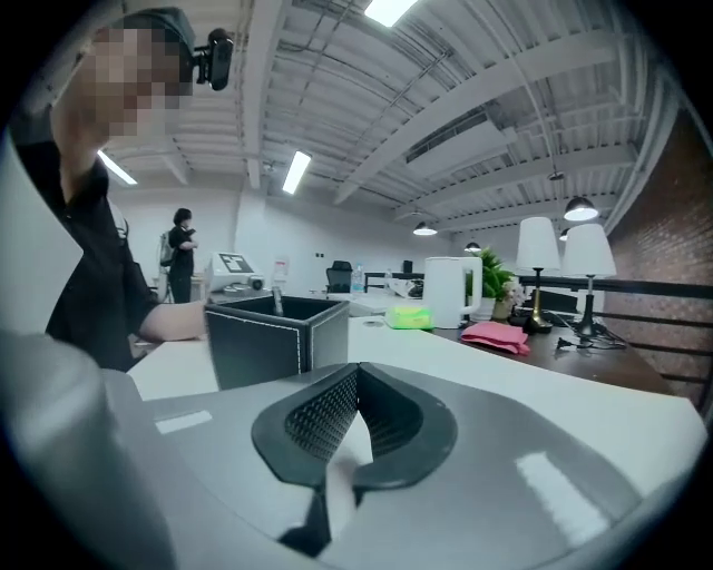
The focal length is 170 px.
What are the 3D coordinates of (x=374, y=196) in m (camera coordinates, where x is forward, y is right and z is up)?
(3.938, 0.404, 2.122)

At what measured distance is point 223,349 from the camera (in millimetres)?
90

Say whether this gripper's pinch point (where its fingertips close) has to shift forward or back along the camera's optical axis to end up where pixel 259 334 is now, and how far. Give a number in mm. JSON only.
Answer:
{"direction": "back", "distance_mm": 22}

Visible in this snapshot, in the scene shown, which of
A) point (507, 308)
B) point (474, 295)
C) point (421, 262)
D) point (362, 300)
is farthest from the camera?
point (421, 262)

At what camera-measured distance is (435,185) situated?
125.15 inches

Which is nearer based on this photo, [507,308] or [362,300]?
[507,308]

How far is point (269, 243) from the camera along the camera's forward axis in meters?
3.34

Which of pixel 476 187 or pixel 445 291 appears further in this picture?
pixel 476 187

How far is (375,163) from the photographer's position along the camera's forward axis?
2.41 m

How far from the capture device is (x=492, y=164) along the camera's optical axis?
83.56 inches

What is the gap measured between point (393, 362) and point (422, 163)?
9.627ft

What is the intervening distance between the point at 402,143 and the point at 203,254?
4.14m

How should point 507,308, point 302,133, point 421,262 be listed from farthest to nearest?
point 421,262
point 302,133
point 507,308

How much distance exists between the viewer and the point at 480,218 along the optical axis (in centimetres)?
363.9

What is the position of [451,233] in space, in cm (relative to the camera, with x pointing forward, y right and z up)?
(475.3, 289.6, 149.7)

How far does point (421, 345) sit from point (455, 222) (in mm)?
4895

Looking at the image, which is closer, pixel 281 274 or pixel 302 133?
pixel 302 133

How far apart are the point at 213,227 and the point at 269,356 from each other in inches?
166.10

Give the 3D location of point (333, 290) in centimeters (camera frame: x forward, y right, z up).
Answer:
(264.9, -39.8, -14.0)

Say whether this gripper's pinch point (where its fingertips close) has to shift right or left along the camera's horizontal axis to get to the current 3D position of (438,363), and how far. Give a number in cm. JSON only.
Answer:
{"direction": "right", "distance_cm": 14.9}

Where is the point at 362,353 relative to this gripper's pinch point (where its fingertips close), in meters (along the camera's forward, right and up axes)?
(0.207, 0.015, -0.088)

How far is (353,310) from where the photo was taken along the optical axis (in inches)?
36.14

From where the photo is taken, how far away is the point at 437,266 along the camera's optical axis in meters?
0.52

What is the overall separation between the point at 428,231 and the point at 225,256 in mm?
3926

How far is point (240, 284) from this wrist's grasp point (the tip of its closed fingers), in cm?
22.8

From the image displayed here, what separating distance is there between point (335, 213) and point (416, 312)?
12.927 ft

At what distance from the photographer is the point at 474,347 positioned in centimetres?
32.7
